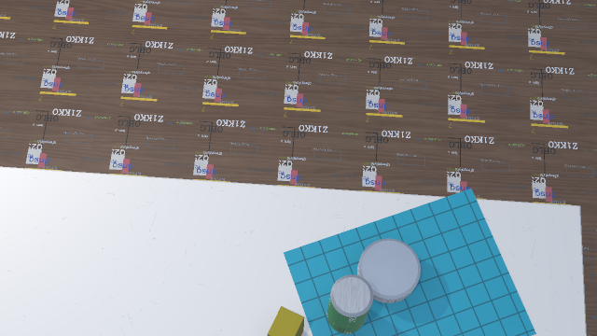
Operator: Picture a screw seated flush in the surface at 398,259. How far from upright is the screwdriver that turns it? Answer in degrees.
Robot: 0
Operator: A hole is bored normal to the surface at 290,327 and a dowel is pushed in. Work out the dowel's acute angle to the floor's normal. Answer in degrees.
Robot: 0
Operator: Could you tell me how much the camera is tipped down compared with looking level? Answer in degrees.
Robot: 70
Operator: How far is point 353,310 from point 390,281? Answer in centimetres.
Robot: 12.9
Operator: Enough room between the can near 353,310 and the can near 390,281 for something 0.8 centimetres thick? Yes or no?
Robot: yes
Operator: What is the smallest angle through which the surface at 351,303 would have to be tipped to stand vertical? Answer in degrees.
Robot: 90
